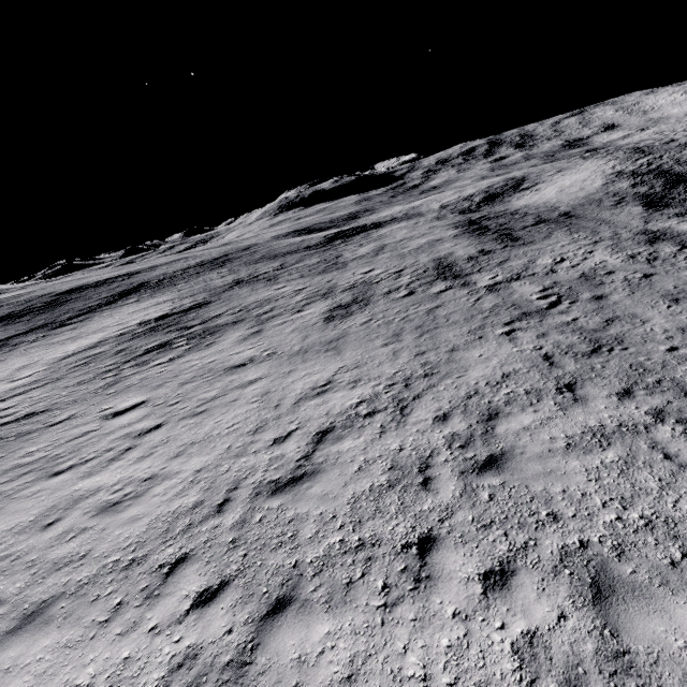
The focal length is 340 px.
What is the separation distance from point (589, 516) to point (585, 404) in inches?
137

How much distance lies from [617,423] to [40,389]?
2559cm

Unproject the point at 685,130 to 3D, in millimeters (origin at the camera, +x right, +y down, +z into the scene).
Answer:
(54151, -33749, 54406)

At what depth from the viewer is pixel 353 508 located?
6.19 m

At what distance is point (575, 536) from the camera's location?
4871 millimetres

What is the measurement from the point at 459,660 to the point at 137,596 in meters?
4.78

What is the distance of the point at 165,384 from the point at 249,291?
17.6m

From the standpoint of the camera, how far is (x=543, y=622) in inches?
155

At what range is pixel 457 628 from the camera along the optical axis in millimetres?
4051

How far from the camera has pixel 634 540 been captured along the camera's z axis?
4648mm

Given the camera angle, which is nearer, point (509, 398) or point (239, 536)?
point (239, 536)

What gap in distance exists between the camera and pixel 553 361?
9922 millimetres

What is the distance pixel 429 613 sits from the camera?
14.0ft

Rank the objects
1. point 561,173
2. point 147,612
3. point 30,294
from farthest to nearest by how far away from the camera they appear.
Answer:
point 30,294 > point 561,173 > point 147,612

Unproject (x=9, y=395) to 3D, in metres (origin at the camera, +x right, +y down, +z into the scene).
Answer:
(-18.85, 2.93, 19.36)

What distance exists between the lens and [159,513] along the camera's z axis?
7172 millimetres

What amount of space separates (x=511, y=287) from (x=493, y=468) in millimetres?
13216

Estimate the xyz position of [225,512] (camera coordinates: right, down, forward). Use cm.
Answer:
(-232, 333, 677)

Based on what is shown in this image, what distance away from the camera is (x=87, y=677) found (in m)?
4.33

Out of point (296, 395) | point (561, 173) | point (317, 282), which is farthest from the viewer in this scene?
point (561, 173)

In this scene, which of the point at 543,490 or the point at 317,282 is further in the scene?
the point at 317,282

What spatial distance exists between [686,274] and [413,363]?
40.4 ft
